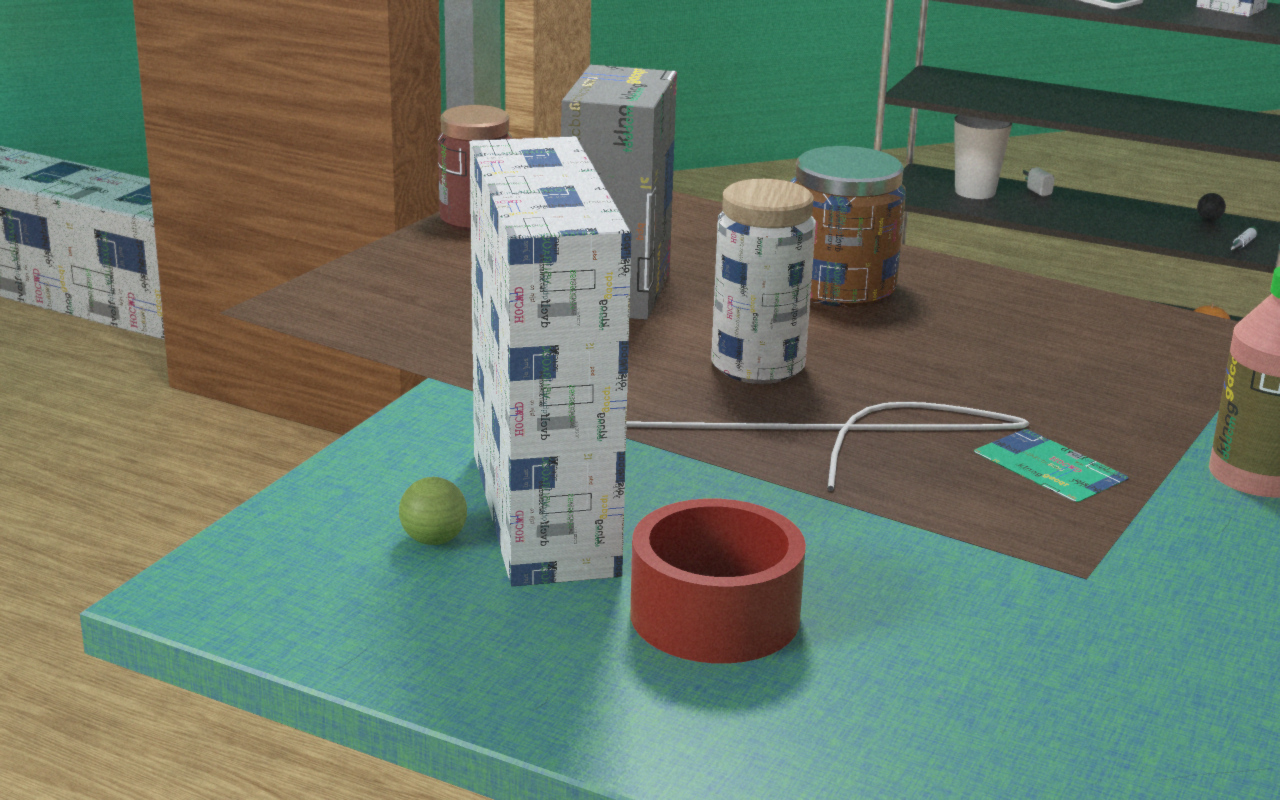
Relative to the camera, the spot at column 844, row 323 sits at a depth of 1.4 m.
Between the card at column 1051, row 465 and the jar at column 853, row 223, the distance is 0.3 m.
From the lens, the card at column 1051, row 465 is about 1.2 m away.
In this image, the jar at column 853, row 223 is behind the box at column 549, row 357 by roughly 0.4 m.
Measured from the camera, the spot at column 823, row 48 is 4.3 m away.
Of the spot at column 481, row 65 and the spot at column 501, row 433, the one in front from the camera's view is the spot at column 501, row 433.
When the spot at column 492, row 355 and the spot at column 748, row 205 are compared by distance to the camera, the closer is the spot at column 492, row 355.
